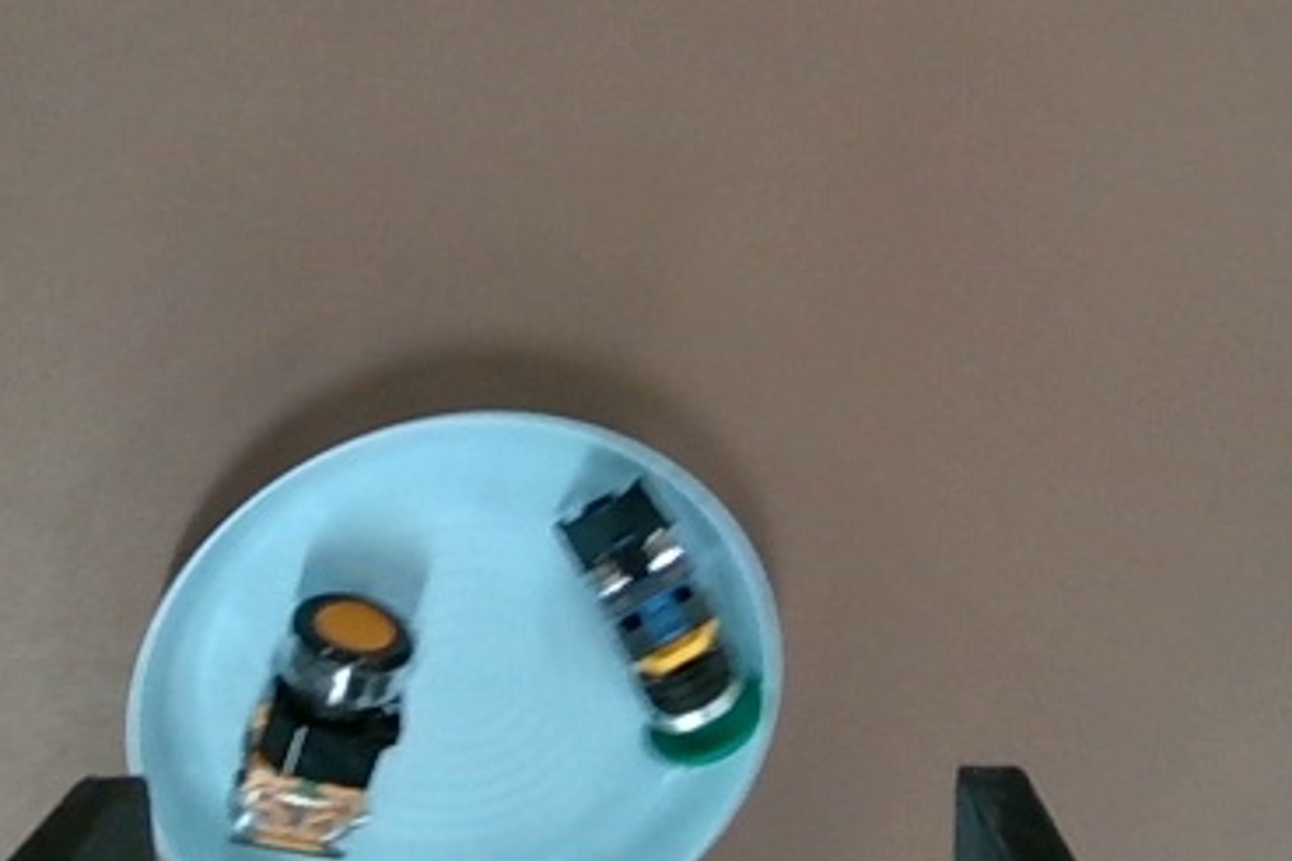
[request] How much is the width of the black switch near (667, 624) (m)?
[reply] 0.026 m
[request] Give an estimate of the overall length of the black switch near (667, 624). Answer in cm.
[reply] 8.5 cm
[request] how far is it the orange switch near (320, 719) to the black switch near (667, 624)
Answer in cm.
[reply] 9.9 cm
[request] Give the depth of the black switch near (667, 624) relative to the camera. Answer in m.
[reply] 0.376 m
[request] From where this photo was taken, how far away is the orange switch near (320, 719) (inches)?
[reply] 14.7 in
